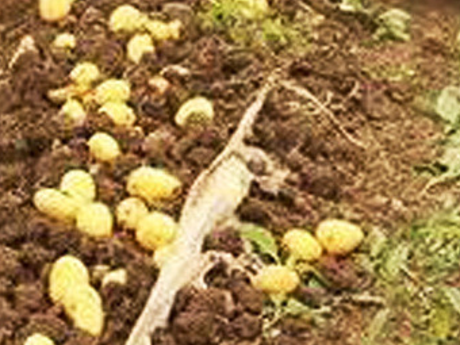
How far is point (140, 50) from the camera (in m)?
6.56
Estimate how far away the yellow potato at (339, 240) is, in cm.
573.4
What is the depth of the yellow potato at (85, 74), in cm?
637.1
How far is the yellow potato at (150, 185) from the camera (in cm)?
581.6
